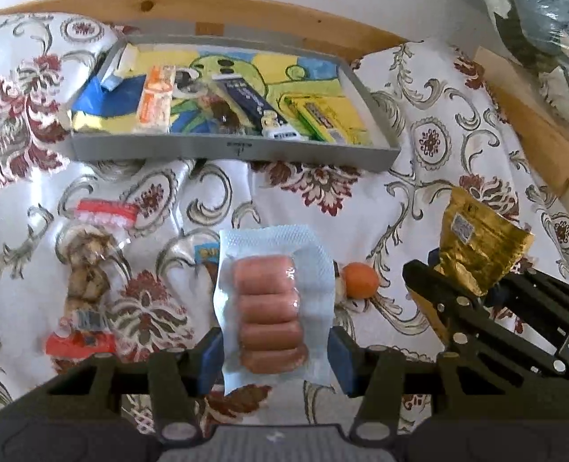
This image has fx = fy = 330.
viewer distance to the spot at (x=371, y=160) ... 0.360 m
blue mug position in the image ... No blue mug in view
